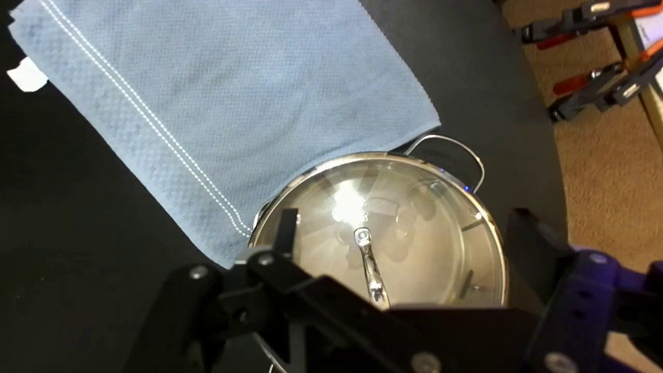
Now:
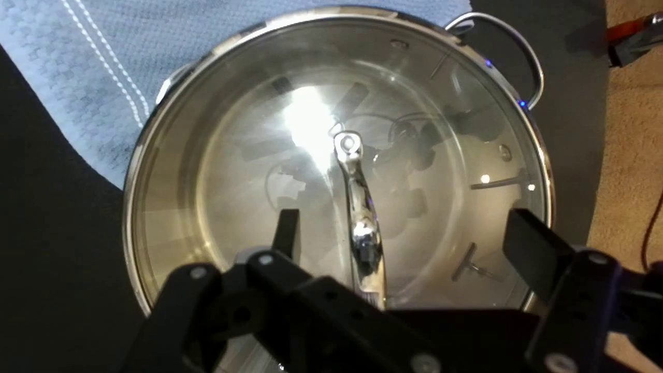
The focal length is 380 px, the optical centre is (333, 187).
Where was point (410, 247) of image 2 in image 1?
[430, 280]
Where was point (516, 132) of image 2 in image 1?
[470, 204]
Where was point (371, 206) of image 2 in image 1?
[377, 270]
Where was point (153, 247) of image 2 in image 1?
hidden
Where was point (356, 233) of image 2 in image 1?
[371, 287]
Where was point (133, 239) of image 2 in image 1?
hidden
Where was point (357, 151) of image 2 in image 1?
[368, 239]
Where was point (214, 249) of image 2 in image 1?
hidden
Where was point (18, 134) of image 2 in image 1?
[165, 245]
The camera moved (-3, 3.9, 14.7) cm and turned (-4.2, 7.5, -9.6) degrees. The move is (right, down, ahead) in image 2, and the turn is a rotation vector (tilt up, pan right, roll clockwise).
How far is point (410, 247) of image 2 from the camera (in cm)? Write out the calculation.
Match in image 1: (430, 280)
Lens distortion: small
Without the rotation = (430, 280) rotated by (4.2, -7.5, 9.6) degrees = (364, 260)
Disparity in x = 364 − 410 = -46 px
Pixels from centre = 364 − 333 = 31 px
Depth = (focal length × move right − pixels from centre × move ahead) ÷ disparity = (380 × (-3) − 31 × 14.7) ÷ (-46) = (-1140 − 455.7) ÷ (-46) = -1595.7 ÷ (-46) = 34.7 cm
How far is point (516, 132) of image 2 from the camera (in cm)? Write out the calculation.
Match in image 1: (470, 204)
Lens distortion: small
Without the rotation = (470, 204) rotated by (4.2, -7.5, 9.6) degrees = (414, 194)
Disparity in x = 414 − 516 = -102 px
Pixels from centre = 414 − 333 = 81 px
Depth = (focal length × move right − pixels from centre × move ahead) ÷ disparity = (380 × (-3) − 81 × 14.7) ÷ (-102) = (-1140 − 1190.7) ÷ (-102) = -2330.7 ÷ (-102) = 22.8 cm
